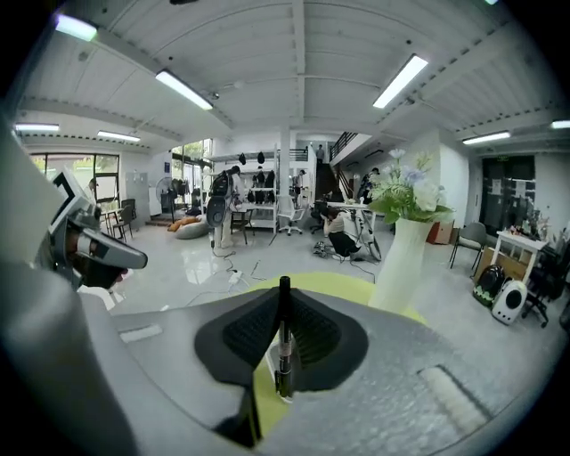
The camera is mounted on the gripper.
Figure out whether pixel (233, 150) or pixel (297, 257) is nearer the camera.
Pixel (297, 257).
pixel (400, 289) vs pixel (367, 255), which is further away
Pixel (367, 255).
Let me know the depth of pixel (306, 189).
5.29 m.
